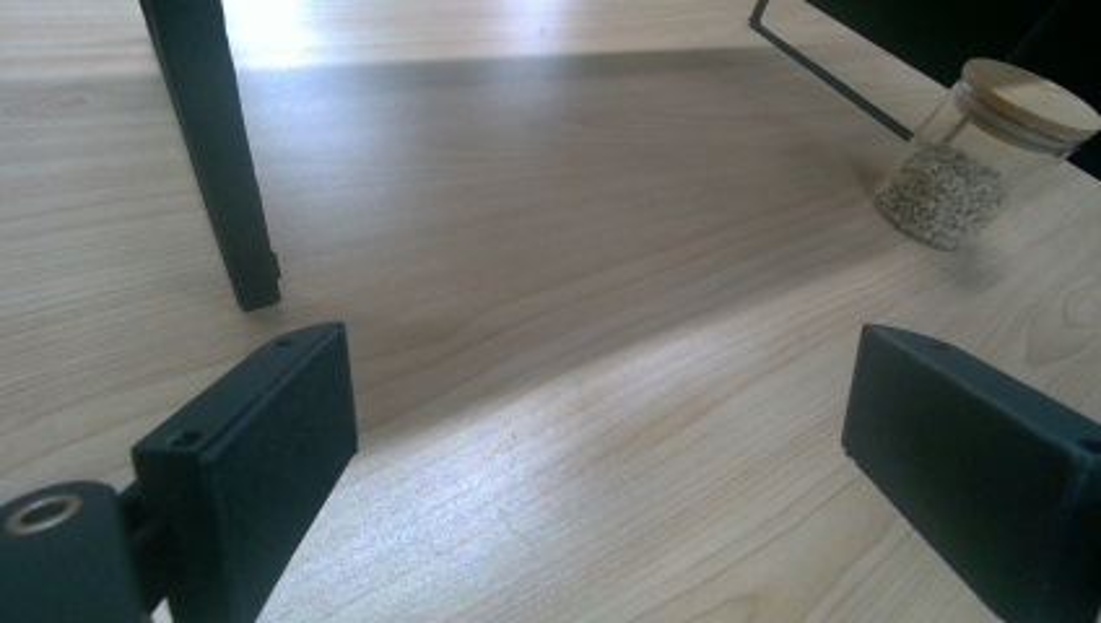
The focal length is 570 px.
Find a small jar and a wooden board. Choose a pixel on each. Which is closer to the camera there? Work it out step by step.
Small jar: at (975, 157), depth ≈ 25.5 cm
Wooden board: at (544, 390), depth ≈ 17.8 cm
Compare the depths: 17.8 < 25.5
Closer to the camera: wooden board
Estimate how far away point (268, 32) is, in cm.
29.7
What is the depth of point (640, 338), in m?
0.202
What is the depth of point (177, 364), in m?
0.158
